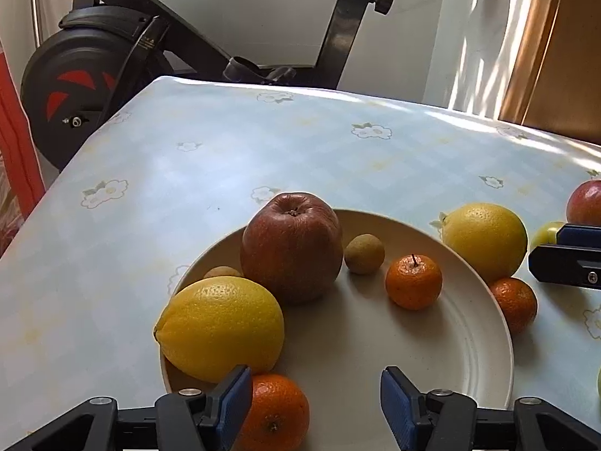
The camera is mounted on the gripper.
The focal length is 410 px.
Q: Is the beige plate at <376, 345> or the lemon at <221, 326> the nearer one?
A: That's the lemon.
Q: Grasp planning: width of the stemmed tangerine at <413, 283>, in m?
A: 0.04m
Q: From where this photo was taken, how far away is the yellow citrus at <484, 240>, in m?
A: 0.26m, roughly.
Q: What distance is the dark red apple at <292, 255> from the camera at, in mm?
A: It's roughly 222mm from the lens.
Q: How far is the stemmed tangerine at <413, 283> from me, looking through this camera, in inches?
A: It's roughly 10in from the lens.
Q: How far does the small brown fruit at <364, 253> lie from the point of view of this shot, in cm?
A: It's 27cm away.
